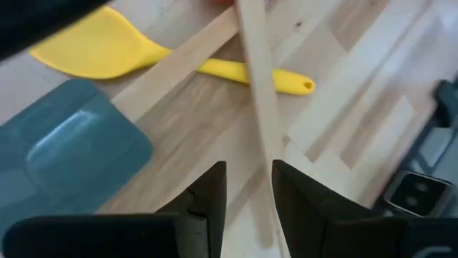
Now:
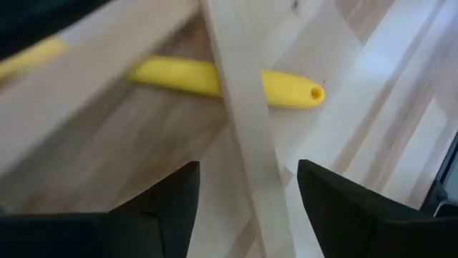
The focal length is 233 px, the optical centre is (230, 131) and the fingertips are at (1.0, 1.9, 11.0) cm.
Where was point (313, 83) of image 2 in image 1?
[307, 78]
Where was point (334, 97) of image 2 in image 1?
[322, 88]
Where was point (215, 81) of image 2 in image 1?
[245, 73]
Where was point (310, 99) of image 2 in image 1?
[304, 89]
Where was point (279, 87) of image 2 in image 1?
[284, 80]
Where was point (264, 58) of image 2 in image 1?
[276, 59]
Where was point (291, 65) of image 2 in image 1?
[294, 65]
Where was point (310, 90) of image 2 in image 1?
[305, 83]
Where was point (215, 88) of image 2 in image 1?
[245, 78]
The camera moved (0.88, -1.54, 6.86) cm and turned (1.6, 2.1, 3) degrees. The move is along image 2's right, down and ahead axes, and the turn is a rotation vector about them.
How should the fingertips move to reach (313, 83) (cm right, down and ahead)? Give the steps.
Same point in image 1: (307, 78)
Lens distortion: small
Corrected for the turn = (307, 78) rotated by (-1.6, -2.1, -3) degrees = (295, 82)
Disparity in x = 295 − 313 = -18 px
Pixels from centre = 295 − 230 = 65 px
Depth = (focal length × move right − pixels from centre × move ahead) ÷ disparity = (233 × 0.88 − 65 × 6.86) ÷ (-18) = (205.04 − 445.9) ÷ (-18) = -240.86 ÷ (-18) = 13.4 cm
Right of the camera = (x − centre x) × depth ÷ focal length = (313 − 230) × 13.4 ÷ 233 = 4.8 cm
Down from the camera = (y − centre y) × depth ÷ focal length = (83 − 131) × 13.4 ÷ 233 = -2.8 cm
Offset = (right, down, depth) − fingertips = (4.8, -2.8, 13.4) − (1.0, 1.9, 11.0) = (3.8, -4.7, 2.4) cm
Between the fingers? no
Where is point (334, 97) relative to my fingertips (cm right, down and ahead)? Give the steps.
Same point in image 1: (322, 88)
Lens distortion: small
Corrected for the turn = (322, 88) rotated by (-1.6, -2.1, -3) degrees = (310, 91)
Disparity in x = 310 − 334 = -24 px
Pixels from centre = 310 − 230 = 80 px
Depth = (focal length × move right − pixels from centre × move ahead) ÷ disparity = (233 × 0.88 − 80 × 6.86) ÷ (-24) = (205.04 − 548.8) ÷ (-24) = -343.76 ÷ (-24) = 14.3 cm
Right of the camera = (x − centre x) × depth ÷ focal length = (334 − 230) × 14.3 ÷ 233 = 6.4 cm
Down from the camera = (y − centre y) × depth ÷ focal length = (97 − 131) × 14.3 ÷ 233 = -2.1 cm
Offset = (right, down, depth) − fingertips = (6.4, -2.1, 14.3) − (1.0, 1.9, 11.0) = (5.4, -4.0, 3.3) cm
Between the fingers? no
